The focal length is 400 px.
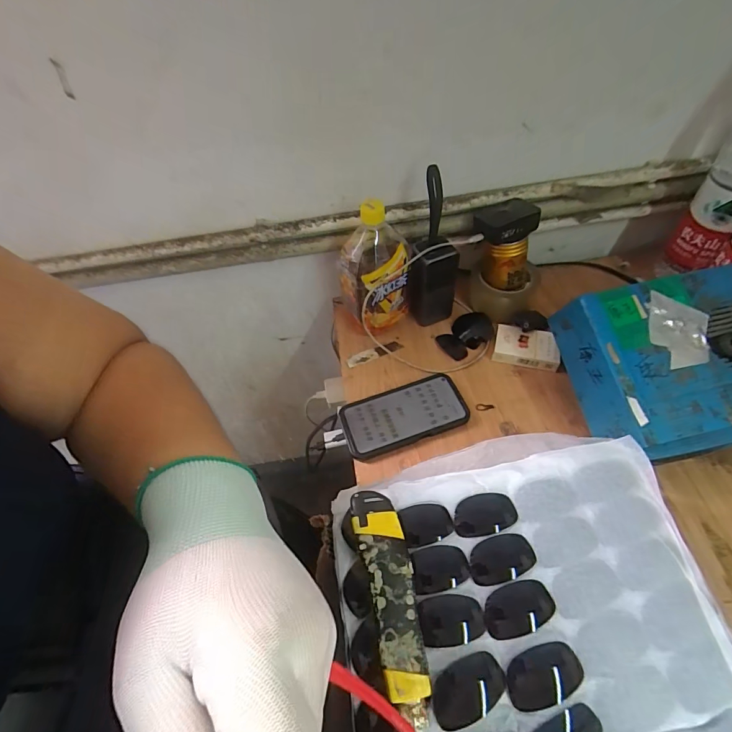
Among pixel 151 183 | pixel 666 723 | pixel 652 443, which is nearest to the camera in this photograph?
pixel 666 723

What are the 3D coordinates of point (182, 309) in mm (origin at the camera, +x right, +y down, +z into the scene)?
(-322, -98, 697)

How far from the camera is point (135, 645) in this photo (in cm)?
14.3

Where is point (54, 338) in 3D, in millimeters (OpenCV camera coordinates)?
(-194, -17, 247)

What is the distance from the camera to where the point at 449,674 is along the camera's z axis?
0.308 meters

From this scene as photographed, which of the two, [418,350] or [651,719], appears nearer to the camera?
[651,719]

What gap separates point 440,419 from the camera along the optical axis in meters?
0.522

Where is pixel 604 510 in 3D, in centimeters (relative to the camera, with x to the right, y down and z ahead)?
(20.6, 12.5, 34.4)

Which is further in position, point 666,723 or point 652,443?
point 652,443

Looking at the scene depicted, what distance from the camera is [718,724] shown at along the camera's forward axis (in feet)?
0.888

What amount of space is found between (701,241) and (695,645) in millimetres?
548

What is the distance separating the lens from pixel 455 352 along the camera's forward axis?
61.2 cm

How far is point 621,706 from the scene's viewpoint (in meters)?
0.274

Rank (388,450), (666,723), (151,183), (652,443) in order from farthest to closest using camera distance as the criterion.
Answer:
(151,183)
(388,450)
(652,443)
(666,723)

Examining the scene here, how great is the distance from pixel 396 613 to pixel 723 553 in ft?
1.250

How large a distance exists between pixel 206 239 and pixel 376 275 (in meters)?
0.247

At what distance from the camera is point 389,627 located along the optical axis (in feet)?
0.949

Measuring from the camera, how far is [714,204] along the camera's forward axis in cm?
55.1

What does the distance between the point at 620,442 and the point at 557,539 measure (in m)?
0.115

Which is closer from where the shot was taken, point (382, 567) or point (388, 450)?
point (382, 567)

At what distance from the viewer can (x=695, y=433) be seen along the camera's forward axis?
40.8 centimetres

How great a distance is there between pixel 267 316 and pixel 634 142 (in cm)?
64.9

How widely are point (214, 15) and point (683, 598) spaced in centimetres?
60.5
